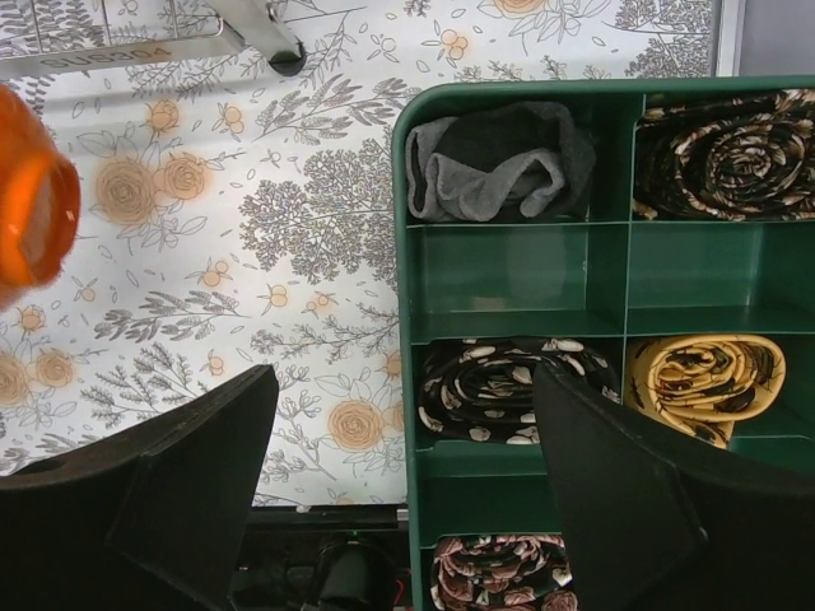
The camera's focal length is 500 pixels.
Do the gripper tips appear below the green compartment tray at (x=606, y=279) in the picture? Yep.
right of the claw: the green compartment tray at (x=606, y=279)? yep
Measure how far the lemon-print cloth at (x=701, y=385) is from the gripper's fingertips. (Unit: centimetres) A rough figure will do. The gap is 22 centimetres.
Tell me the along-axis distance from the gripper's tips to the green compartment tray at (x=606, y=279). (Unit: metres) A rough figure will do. Estimated 0.12 metres.
